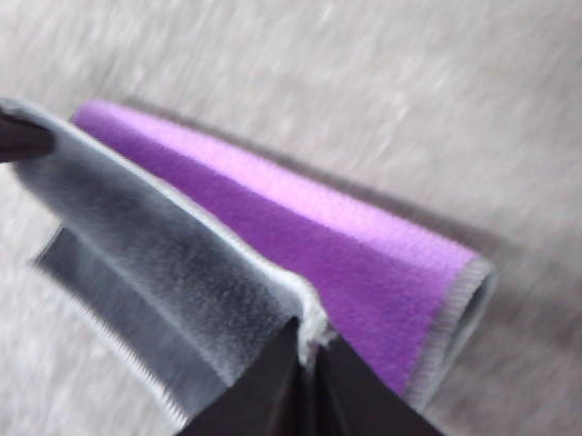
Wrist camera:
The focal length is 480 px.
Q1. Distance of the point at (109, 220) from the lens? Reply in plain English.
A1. Depth: 212 mm.

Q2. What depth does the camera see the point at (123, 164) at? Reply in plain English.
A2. That's 196 mm.

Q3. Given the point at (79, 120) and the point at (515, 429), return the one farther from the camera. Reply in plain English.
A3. Farther: the point at (79, 120)

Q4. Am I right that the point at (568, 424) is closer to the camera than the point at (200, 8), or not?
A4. yes

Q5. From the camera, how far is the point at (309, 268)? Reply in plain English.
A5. It's 165 mm away.

